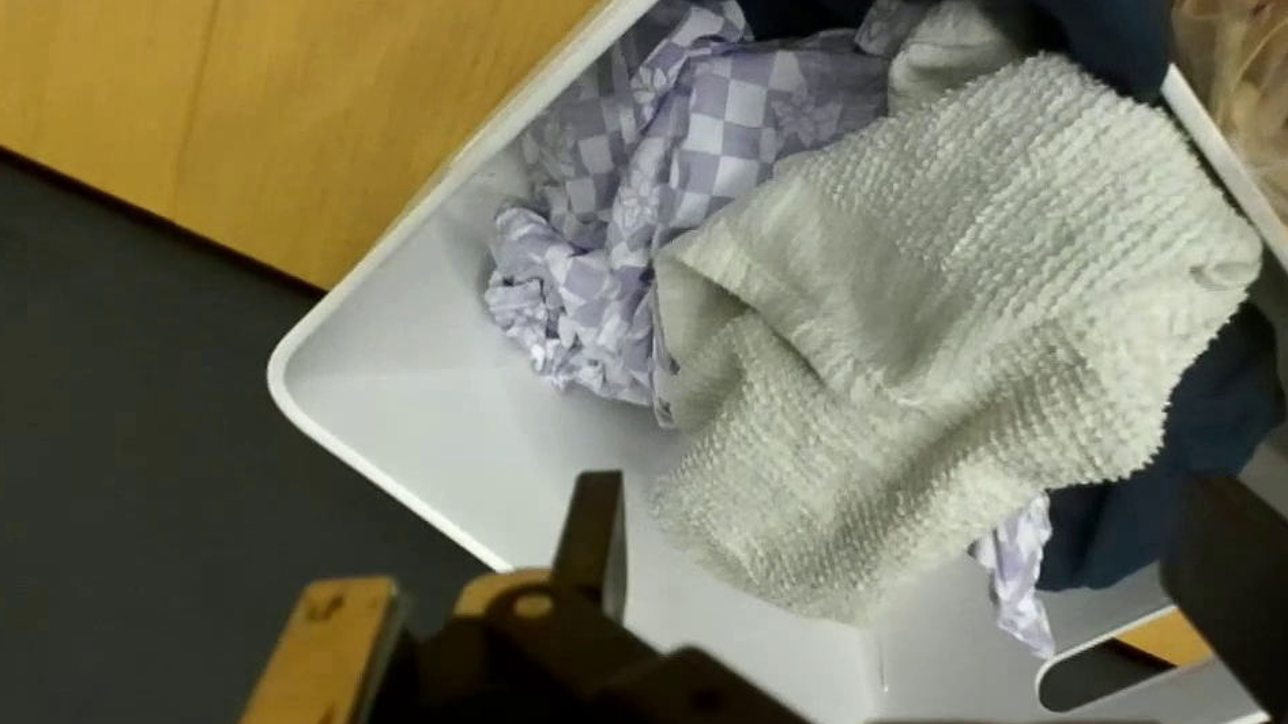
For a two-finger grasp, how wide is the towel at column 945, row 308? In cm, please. The towel at column 945, row 308: about 12.8 cm.
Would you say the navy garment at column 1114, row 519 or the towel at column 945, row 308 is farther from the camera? That would be the navy garment.
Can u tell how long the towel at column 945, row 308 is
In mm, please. It's about 203 mm long.
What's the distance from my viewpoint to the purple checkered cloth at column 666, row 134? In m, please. Looks like 0.360 m.
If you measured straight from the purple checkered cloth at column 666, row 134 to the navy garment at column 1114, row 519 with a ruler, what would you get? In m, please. It comes to 0.219 m.
